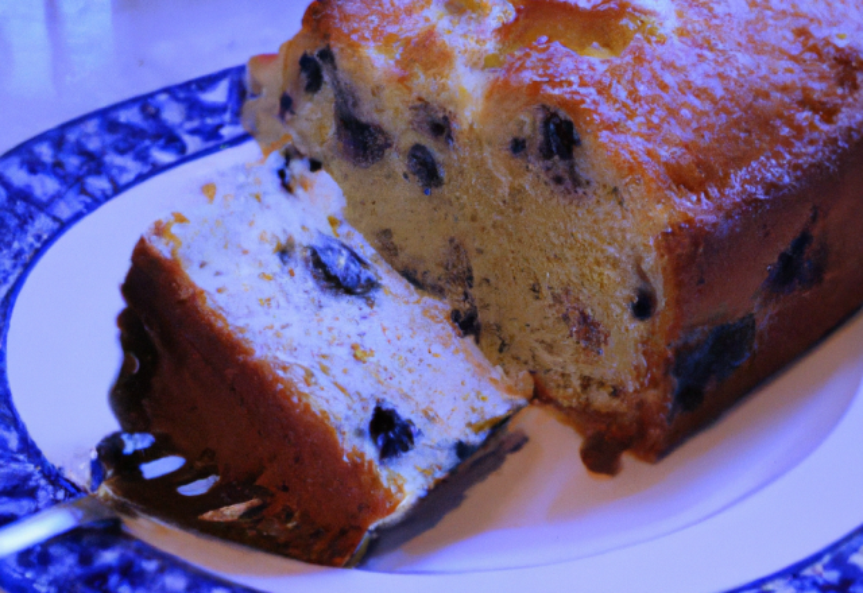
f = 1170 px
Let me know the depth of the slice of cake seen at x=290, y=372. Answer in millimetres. 271 mm
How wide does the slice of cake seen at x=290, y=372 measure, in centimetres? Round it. 8 cm
